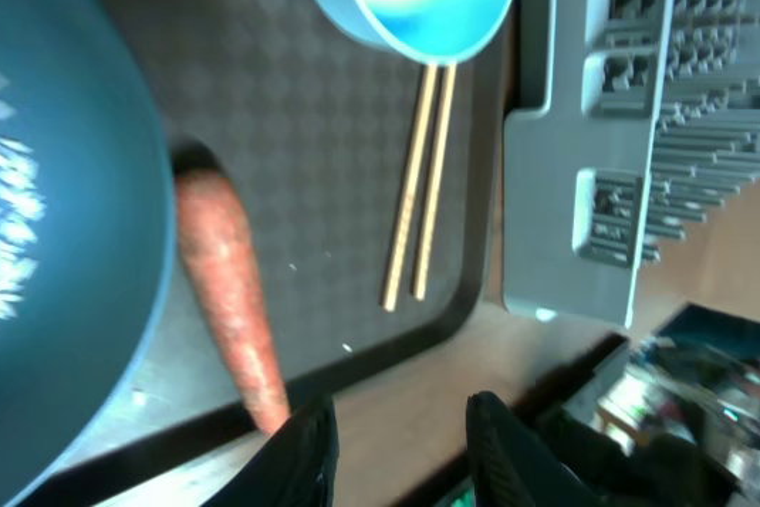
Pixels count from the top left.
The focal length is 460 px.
### What does the carrot at (215, 227) measure across in cm? Answer in JSON.
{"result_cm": 2.4}

### Which is farther away in this picture, the carrot at (215, 227) or the black tray at (280, 95)? Answer in JSON.
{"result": "black tray"}

### In the actual world, the black tray at (280, 95) is how far from the carrot at (215, 227) in cm? Answer in JSON.
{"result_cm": 7.1}

### Looking at this photo, what's the depth of the blue bowl at (435, 29) in cm? Answer in JSON.
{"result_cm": 22.8}

